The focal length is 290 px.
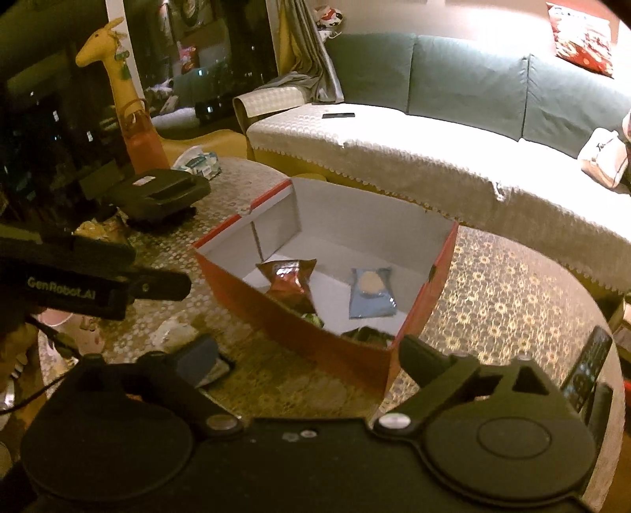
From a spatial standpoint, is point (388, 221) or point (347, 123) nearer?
point (388, 221)

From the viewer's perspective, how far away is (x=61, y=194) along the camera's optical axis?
1.725 meters

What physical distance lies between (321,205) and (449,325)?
269 millimetres

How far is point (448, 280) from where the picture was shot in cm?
40.6

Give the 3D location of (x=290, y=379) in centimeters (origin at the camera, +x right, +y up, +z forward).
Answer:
(-2.2, -13.0, 32.8)

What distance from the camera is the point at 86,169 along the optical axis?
1896 millimetres

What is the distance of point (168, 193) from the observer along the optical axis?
21.51 inches

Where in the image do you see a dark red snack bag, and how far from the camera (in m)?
[290,280], 0.378 m

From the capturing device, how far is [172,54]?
2.774 m

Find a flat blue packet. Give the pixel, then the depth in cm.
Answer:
(370, 292), 38.7 cm

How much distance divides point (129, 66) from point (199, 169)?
83.1 centimetres

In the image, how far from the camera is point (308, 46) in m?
1.412

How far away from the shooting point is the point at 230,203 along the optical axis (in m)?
0.663

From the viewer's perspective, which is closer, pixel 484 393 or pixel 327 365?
pixel 484 393

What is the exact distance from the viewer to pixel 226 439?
0.168 ft

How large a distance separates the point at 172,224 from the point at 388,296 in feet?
1.697

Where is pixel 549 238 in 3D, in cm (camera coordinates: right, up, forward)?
(75.8, 9.4, 69.8)

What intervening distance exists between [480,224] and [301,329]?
859mm

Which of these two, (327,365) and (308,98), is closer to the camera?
(327,365)
